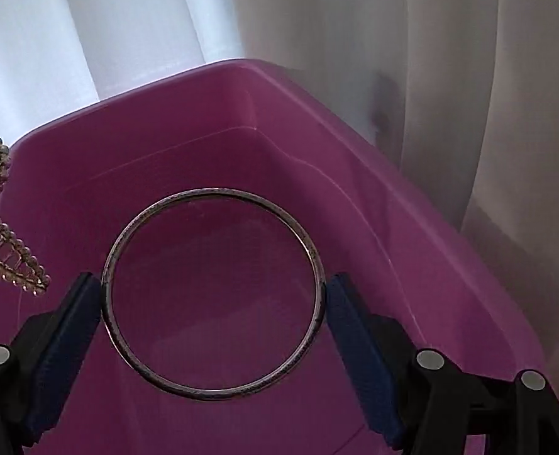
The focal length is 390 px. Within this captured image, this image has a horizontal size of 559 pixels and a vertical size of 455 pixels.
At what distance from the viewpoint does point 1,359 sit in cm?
6.3

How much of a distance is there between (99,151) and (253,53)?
167mm

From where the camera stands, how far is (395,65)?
0.993 ft

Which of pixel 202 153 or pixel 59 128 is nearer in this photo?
pixel 59 128

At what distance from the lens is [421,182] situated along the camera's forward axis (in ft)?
0.877

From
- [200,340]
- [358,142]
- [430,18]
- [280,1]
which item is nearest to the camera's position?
[430,18]

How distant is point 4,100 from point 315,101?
0.305 meters

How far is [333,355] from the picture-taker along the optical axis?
331 millimetres

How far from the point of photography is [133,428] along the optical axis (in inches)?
11.39

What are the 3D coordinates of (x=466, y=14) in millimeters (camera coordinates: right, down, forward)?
(105, -107, 166)

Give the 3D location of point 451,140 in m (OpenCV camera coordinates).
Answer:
(0.111, -0.052, 0.226)

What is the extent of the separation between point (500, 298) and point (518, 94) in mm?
94

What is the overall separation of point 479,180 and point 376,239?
0.237 feet

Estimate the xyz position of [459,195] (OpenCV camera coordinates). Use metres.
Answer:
(0.128, -0.019, 0.253)

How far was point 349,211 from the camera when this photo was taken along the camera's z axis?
0.839 ft

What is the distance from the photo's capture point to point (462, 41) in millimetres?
178

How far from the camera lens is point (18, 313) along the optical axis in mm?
210

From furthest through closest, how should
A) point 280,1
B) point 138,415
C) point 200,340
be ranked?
point 200,340
point 138,415
point 280,1

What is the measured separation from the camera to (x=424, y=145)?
0.245m

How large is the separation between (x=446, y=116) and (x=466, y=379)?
0.610 ft

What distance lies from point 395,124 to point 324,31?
10.7cm

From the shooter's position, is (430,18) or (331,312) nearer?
(331,312)

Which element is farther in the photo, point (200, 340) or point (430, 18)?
point (200, 340)
